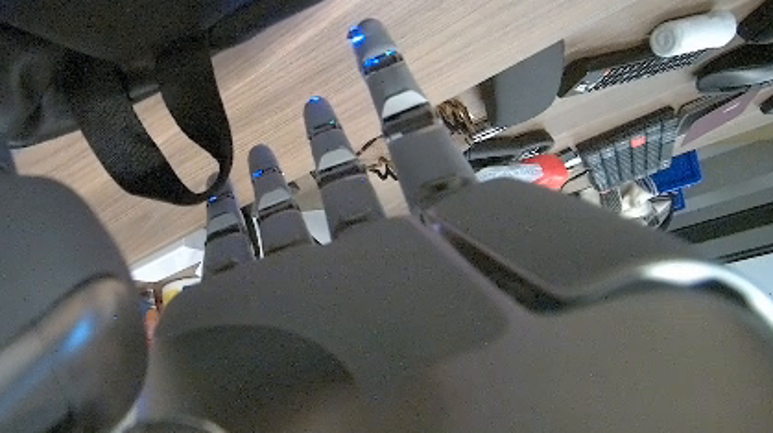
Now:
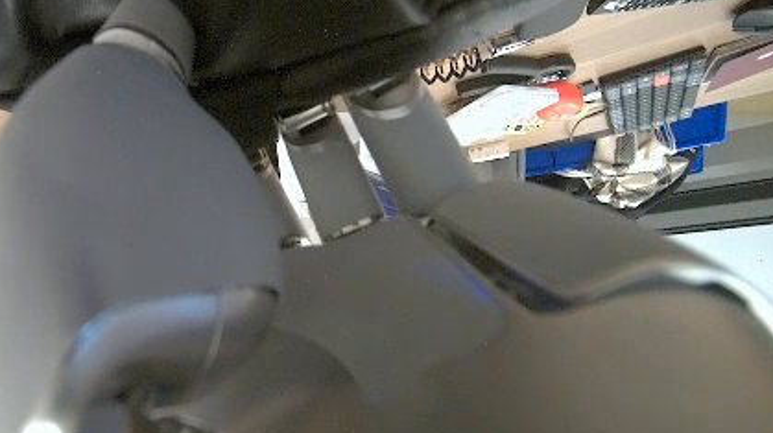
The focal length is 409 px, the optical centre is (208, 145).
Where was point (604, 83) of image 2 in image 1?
[582, 150]
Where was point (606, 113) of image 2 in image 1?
[588, 174]
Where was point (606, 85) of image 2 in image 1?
[585, 152]
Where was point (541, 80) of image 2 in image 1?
[521, 157]
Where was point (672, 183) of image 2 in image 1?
[661, 222]
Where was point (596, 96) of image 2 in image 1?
[577, 161]
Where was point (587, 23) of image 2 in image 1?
[560, 104]
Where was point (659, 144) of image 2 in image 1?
[641, 191]
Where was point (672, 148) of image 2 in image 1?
[654, 192]
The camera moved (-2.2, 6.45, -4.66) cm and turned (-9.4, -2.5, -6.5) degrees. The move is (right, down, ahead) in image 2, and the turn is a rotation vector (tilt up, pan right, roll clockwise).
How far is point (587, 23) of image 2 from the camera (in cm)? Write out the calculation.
In image 1: (560, 104)
Lens distortion: small, but non-square pixels can throw off triangulation
Depth: about 52.5 cm
